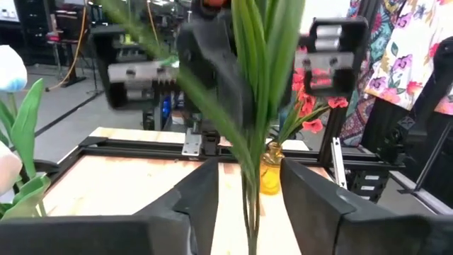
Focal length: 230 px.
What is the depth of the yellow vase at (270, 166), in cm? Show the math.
Physical size: about 13.2 cm
Edges: (267, 194), (274, 142)
Size in pixels = sqrt((274 - 267)^2 + (194 - 142)^2) = 52 px
Distance from the camera = focal length * physical size / size in pixels = 230 * 13.2 / 52 = 58.4 cm
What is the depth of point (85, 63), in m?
4.208
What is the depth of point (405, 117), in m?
0.718
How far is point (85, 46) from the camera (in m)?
3.711
